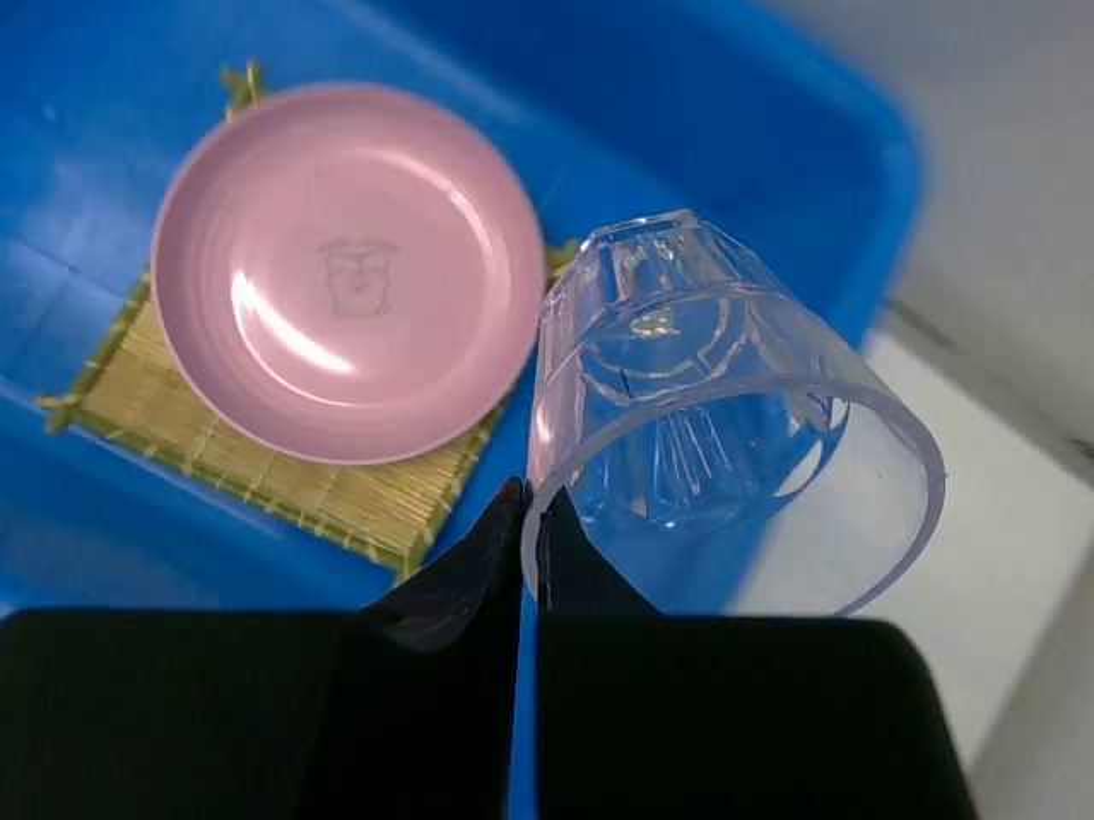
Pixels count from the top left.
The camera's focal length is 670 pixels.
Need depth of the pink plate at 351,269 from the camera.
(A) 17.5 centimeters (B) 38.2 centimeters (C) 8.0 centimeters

B

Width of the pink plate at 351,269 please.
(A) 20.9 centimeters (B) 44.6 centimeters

A

